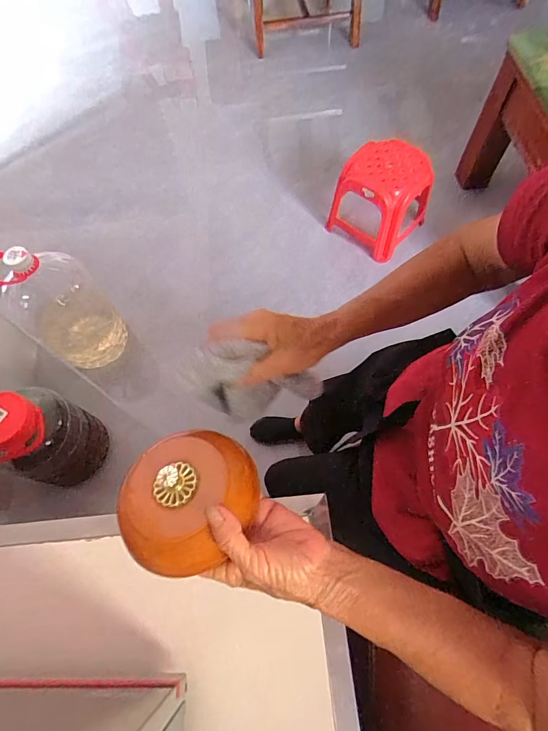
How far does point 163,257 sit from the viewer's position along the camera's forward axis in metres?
1.446

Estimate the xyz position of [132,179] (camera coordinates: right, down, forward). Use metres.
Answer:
(-0.601, -0.788, 1.667)

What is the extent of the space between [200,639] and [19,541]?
310 mm

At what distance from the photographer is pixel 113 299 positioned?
53.27 inches

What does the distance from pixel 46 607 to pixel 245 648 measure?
0.285 metres

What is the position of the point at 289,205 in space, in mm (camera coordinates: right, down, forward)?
(63, -667, 1640)

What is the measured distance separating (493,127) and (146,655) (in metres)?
1.659

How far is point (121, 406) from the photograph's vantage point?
1.489m

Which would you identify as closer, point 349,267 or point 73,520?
point 73,520

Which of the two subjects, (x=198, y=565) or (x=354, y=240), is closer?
(x=198, y=565)

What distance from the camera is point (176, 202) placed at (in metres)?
1.653

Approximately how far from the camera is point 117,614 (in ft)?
1.792

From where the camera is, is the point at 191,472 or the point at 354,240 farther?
the point at 354,240

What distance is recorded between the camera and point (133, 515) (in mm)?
327

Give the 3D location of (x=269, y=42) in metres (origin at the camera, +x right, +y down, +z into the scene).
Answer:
(-0.022, -1.699, 2.072)

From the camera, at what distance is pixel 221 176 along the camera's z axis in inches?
67.28

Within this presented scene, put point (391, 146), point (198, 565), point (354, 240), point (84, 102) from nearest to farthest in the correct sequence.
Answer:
point (198, 565) → point (391, 146) → point (354, 240) → point (84, 102)

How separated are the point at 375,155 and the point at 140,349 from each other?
1.044 metres

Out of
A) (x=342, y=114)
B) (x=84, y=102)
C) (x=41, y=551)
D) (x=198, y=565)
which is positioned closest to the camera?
(x=198, y=565)

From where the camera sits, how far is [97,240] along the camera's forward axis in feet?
5.916

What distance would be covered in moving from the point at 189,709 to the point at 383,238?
134.2 cm

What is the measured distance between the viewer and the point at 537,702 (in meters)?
0.267

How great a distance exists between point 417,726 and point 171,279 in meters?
1.327
